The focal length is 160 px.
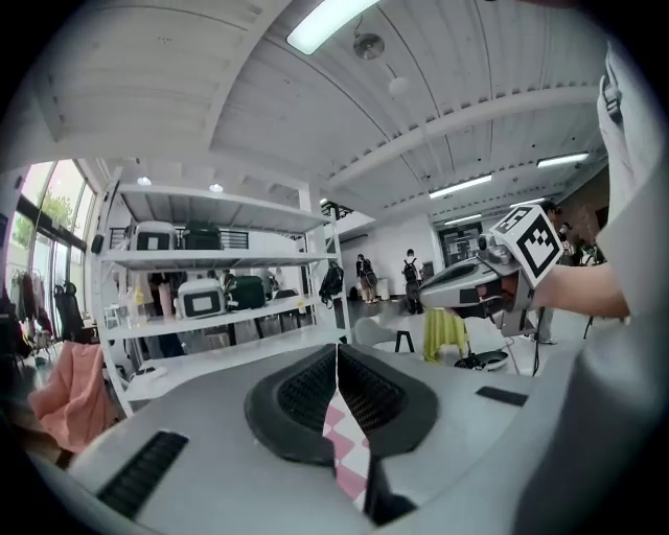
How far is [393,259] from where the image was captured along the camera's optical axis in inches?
196.01

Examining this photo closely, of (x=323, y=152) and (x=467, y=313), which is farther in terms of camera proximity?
(x=323, y=152)

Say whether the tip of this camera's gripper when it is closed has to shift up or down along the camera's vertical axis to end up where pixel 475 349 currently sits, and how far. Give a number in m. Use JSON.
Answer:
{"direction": "down", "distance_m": 1.043}

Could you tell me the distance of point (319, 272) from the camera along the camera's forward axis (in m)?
2.082

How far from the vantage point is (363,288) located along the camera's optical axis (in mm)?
5059

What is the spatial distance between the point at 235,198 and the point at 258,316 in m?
0.896

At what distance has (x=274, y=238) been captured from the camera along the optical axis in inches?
234.28

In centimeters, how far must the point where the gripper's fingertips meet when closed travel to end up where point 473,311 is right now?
20.6

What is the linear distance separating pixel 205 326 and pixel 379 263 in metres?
5.042

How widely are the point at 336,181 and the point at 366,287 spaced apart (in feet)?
11.327

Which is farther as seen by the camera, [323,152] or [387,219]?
[387,219]

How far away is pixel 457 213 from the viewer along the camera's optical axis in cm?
453.2

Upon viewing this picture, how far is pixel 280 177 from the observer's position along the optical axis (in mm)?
1957

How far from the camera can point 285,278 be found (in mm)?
4696

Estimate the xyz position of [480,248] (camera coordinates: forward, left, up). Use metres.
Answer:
(0.182, -0.209, 0.027)

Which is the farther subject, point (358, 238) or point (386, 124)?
point (358, 238)

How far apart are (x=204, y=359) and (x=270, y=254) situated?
1057 mm

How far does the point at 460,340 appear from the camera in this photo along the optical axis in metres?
1.279

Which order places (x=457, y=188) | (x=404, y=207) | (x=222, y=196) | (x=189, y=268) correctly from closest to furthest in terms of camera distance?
(x=222, y=196)
(x=189, y=268)
(x=457, y=188)
(x=404, y=207)

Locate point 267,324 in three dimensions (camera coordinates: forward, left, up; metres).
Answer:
(3.813, 1.809, -1.524)

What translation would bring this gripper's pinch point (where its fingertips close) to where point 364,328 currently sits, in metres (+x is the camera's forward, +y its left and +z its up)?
(1.212, -0.239, -0.494)

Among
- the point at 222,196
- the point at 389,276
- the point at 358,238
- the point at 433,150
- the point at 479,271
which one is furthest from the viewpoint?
the point at 358,238

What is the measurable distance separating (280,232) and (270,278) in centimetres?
278.3

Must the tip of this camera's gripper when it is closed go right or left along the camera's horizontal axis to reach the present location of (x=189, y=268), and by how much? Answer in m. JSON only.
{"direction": "left", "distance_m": 1.331}

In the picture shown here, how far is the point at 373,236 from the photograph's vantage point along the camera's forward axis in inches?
209.29

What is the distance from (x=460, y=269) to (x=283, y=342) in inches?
64.21

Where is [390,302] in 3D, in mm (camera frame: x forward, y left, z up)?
(4528, -1625, -1082)
